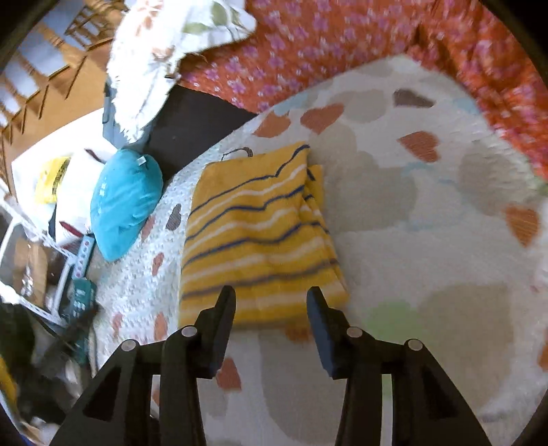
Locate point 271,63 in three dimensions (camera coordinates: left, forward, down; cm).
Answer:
(-0.3, 35.0, -38.0)

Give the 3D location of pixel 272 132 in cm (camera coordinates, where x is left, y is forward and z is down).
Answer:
(-0.4, 39.1, -20.9)

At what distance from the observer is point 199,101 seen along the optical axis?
1.419 feet

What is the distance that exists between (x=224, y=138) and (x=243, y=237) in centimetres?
41.4

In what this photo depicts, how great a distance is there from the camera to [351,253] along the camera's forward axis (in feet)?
0.679

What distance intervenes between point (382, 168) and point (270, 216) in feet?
0.512

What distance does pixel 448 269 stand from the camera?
0.142 m

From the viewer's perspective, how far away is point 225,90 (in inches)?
16.17

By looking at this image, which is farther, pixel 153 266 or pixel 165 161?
pixel 165 161

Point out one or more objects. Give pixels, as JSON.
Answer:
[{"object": "shelf clutter", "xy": [38, 264]}, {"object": "red flowered fabric", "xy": [343, 45]}]

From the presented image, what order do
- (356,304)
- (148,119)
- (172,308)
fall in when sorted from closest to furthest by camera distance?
(356,304) → (172,308) → (148,119)

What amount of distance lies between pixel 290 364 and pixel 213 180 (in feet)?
0.918

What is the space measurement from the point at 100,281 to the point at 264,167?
777mm

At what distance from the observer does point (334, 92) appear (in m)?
0.336

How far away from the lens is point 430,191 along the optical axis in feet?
0.596

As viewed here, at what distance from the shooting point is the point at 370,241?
0.662 feet

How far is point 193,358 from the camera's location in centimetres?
6.5
